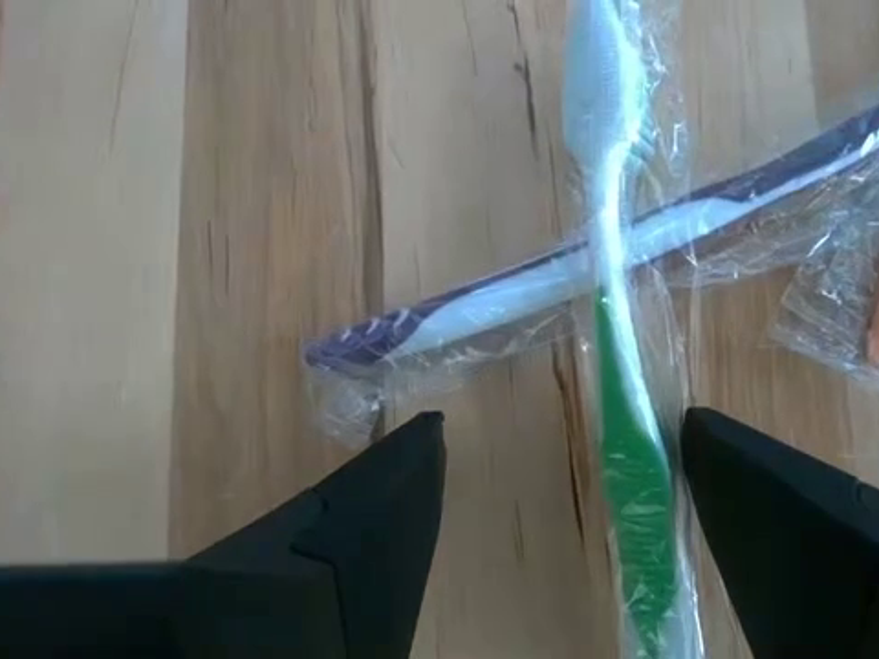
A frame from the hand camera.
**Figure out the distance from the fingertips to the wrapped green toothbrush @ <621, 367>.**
1.7cm

